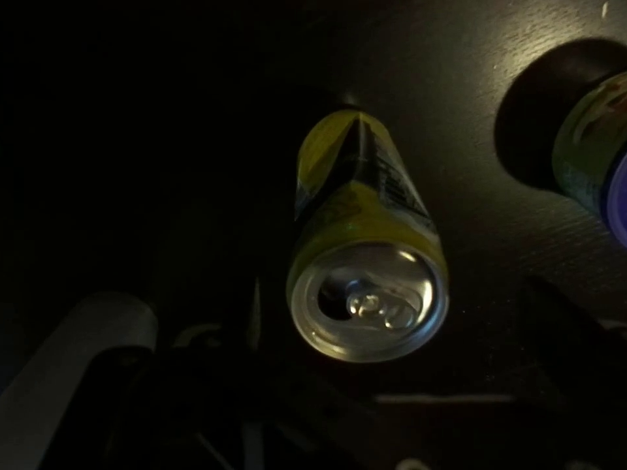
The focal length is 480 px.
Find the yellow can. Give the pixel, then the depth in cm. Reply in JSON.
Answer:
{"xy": [357, 209], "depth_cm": 16.7}

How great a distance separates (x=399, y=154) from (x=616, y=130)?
0.106m

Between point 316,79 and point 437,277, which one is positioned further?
point 316,79

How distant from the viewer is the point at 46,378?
9.73 inches

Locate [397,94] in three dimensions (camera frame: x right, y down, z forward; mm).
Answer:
(47, -79, 271)

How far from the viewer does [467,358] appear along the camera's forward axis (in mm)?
372

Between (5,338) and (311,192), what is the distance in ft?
0.912

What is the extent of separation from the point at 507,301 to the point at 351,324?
21.7cm

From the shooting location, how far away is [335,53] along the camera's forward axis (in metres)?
0.258

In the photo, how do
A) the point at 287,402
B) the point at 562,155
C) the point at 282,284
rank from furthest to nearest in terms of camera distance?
the point at 282,284, the point at 562,155, the point at 287,402

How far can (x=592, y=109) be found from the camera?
26.5 centimetres

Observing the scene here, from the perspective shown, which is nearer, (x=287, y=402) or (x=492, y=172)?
(x=287, y=402)

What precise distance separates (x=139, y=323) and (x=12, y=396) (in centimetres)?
8.6

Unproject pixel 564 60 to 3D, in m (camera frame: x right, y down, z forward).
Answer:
(0.137, -0.095, 0.266)

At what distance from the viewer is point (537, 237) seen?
0.321 metres

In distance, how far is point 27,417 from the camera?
0.221m

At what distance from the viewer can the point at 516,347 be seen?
1.209ft

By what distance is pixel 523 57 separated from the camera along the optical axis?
0.265 m
